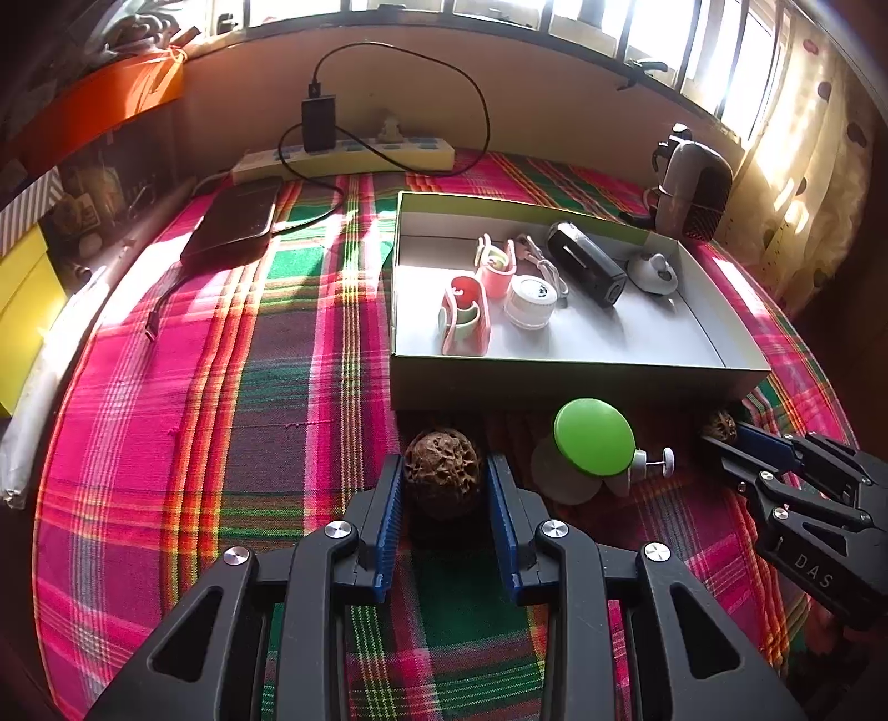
**Question:** Say the depth of the plaid cloth.
**Answer:** 0.132 metres.

**Question:** How wide is the brown ball at (442, 464), for grasping purposes?
**Answer:** 0.025 metres.

**Question:** Of the power strip and the brown ball at (442, 464), which sits deeper in the scene?
**Answer:** The power strip.

